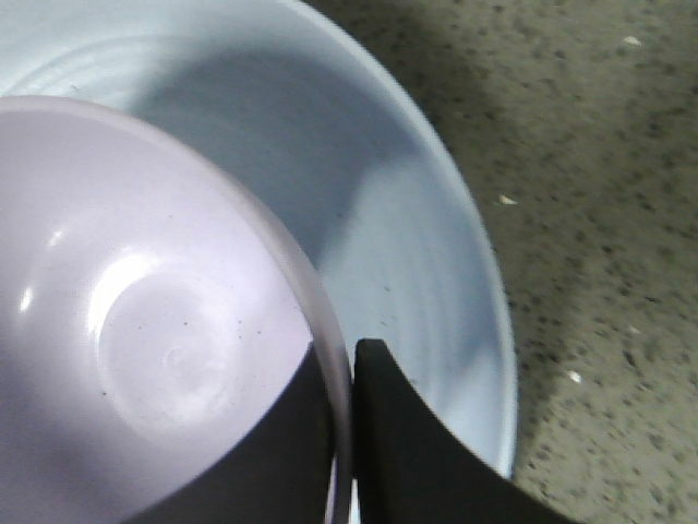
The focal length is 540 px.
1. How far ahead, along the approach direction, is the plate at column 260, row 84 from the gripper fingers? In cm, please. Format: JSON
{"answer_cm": 6}
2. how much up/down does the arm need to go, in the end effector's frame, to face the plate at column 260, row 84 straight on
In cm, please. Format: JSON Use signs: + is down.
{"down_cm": -6}
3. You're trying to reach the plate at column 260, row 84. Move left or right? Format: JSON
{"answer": "left"}
